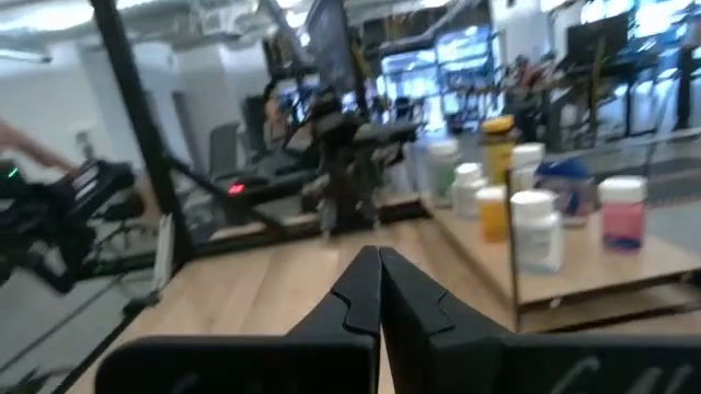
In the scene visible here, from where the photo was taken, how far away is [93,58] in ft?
11.573

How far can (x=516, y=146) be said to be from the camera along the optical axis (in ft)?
2.053

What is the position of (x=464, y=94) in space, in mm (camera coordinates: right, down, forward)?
(1493, -1312, 4518)

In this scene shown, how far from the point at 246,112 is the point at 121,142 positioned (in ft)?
4.417

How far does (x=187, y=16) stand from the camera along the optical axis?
13.411 ft

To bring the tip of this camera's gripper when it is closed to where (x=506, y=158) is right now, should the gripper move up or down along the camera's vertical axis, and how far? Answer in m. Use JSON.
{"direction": "up", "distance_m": 0.089}

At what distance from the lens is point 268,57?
4.297 meters

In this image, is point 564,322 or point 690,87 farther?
point 690,87

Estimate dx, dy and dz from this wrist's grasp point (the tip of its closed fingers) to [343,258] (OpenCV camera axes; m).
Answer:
(-0.017, 0.089, 0.523)

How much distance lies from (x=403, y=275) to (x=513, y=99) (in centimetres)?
480.7

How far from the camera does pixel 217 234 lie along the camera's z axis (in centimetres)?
84.0

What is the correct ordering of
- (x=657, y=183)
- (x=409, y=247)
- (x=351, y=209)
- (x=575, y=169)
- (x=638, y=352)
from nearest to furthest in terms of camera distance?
(x=638, y=352) < (x=575, y=169) < (x=409, y=247) < (x=351, y=209) < (x=657, y=183)

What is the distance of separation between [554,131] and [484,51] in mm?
1300

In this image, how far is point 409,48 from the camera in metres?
4.653

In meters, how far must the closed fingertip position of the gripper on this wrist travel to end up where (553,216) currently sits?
0.337

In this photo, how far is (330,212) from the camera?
0.763 m

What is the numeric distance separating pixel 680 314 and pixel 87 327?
766 mm

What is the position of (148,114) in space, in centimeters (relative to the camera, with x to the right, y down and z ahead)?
(-38.0, -16.0, 67.8)

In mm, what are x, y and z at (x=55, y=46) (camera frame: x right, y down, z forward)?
(-2709, -1408, 3286)

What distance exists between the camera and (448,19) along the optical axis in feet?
14.884

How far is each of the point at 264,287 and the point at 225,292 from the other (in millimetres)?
69

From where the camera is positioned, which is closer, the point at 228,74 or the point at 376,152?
the point at 376,152

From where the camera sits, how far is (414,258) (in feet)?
1.905

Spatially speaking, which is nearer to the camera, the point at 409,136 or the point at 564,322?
the point at 564,322

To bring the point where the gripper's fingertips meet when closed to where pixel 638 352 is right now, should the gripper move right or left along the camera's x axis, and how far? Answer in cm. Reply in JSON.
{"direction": "right", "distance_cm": 1.8}

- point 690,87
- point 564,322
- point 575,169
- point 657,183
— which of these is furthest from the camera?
point 690,87

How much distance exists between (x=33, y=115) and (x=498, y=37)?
497.2 cm
